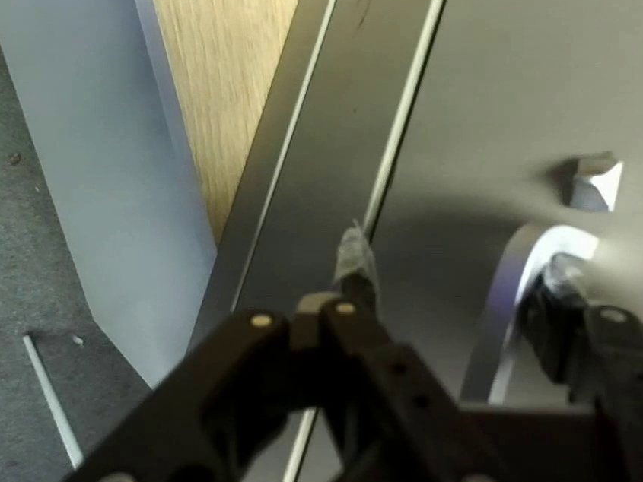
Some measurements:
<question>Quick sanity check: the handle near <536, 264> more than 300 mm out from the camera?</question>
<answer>No</answer>
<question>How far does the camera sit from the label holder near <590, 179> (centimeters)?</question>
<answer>About 17.3 cm</answer>
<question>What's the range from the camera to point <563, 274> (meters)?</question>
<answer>About 0.147 m</answer>
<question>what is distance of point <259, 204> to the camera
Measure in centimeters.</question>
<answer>About 34.0 cm</answer>
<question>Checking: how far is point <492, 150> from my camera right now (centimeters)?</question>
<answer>About 22.0 cm</answer>
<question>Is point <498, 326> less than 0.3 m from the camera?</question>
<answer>Yes</answer>
